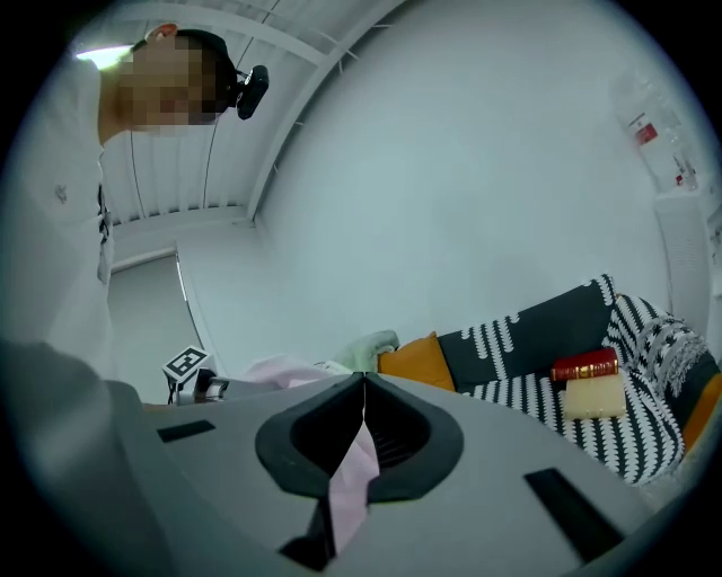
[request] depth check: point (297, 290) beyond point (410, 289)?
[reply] Yep.
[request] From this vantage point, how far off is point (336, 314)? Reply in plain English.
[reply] In camera coordinates, point (336, 314) has a depth of 1.43 meters.
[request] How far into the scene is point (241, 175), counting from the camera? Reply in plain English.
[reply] Measured from the camera, point (241, 175) is 1.45 meters away.
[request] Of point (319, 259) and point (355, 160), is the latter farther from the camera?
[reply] Nope.
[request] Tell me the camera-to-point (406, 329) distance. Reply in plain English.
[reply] The depth of point (406, 329) is 1.09 meters.
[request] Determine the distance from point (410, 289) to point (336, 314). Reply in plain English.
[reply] Point (410, 289) and point (336, 314) sit about 0.70 meters from each other.
